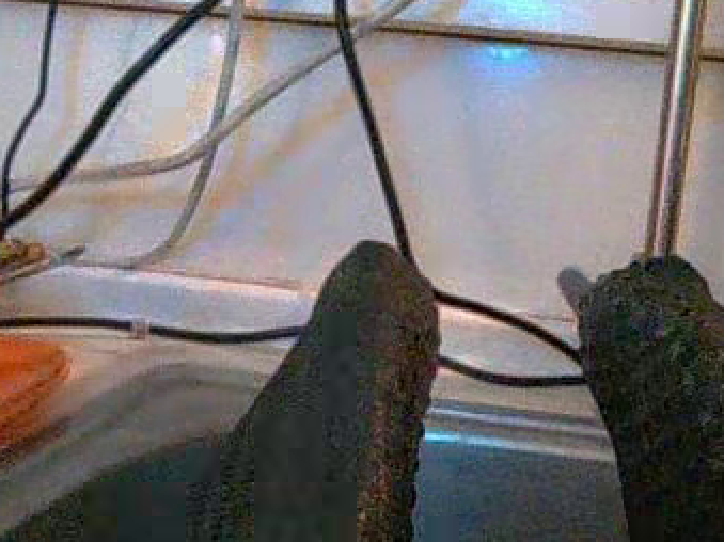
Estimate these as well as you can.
Is the spot at pixel x=272, y=523 at a shallower depth than the spot at pixel x=127, y=182? Reply YES or NO.
YES
Say the depth of the spot at pixel x=547, y=195.
48.7cm
distance camera the spot at pixel x=197, y=280
54.9cm
Estimate how far the spot at pixel x=127, y=182 lies from the spot at pixel x=197, y=280 in the physical scene.
7.4cm
what depth is the spot at pixel x=558, y=124 at
48.0cm
What distance is the spot at pixel x=95, y=321 from the camera at?
53.8cm
